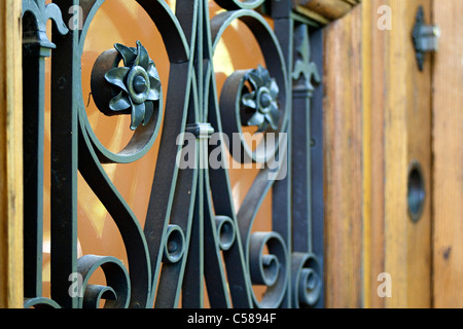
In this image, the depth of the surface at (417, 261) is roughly 117 centimeters.
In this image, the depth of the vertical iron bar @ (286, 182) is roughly 101 centimeters.
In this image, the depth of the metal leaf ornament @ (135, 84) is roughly 82 centimeters.
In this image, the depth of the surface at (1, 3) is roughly 68 centimeters.
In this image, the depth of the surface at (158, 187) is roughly 87 centimeters.
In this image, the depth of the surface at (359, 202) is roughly 107 centimeters.
